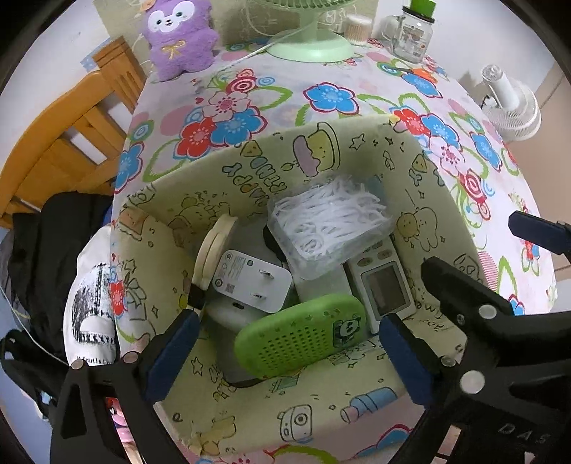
Operator: Could you estimate how far the green perforated case near x=300, y=336 is from the camera?
A. 20.9 cm
B. 12.9 cm
C. 8.0 cm
Robot: B.
Operator: Could you estimate how far the grey screen near x=383, y=282 is from the camera?
A. 8.6 cm
B. 2.5 cm
C. 15.9 cm
D. 4.7 cm
Robot: C.
Operator: Could you estimate how far point x=279, y=211 is from the camera?
A. 28.4 cm
B. 14.8 cm
Robot: B.
Operator: Could you estimate how far the white plug adapter near x=251, y=280 is from the camera?
A. 7.6 cm
B. 12.8 cm
Robot: B.
